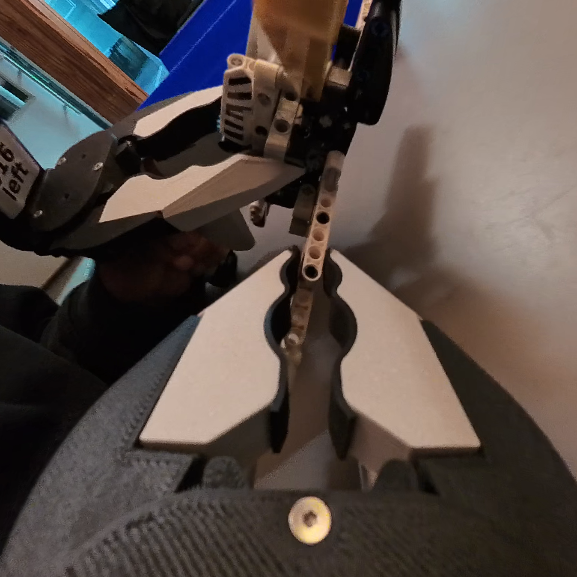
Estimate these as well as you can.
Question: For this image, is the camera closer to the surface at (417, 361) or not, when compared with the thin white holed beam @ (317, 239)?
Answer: yes

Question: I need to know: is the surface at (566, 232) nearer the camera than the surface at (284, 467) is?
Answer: yes

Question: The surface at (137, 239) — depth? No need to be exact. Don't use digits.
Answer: seventeen centimetres

